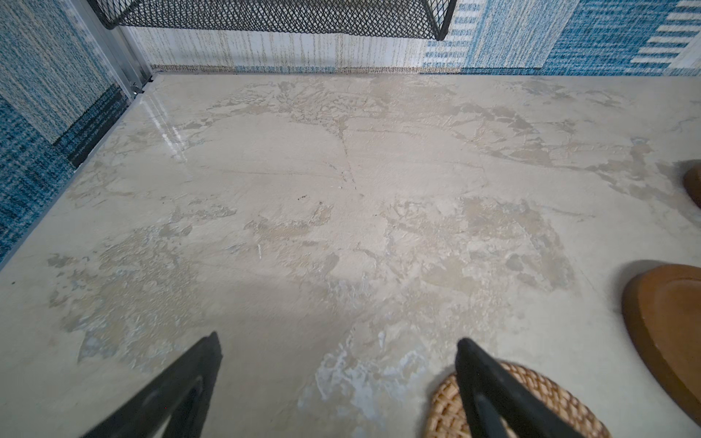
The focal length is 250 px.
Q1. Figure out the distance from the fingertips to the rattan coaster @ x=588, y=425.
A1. 14.9 cm

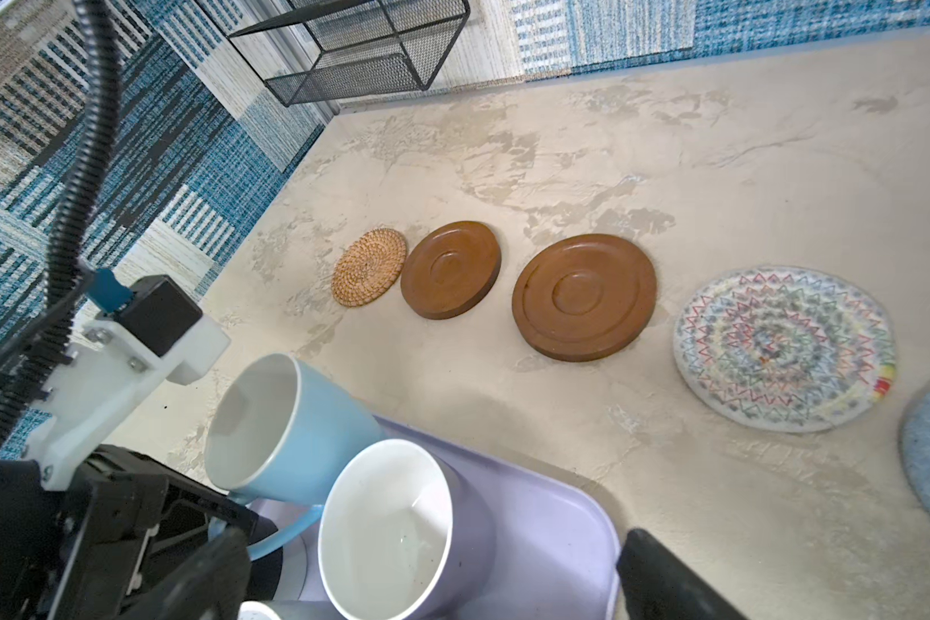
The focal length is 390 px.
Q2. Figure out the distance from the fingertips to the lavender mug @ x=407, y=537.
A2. 21.6 cm

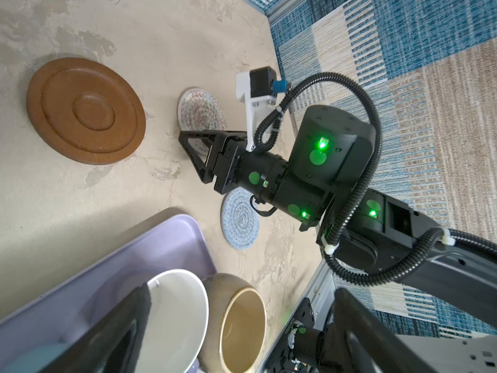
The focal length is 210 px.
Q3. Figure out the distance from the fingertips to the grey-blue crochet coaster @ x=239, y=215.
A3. 29.5 cm

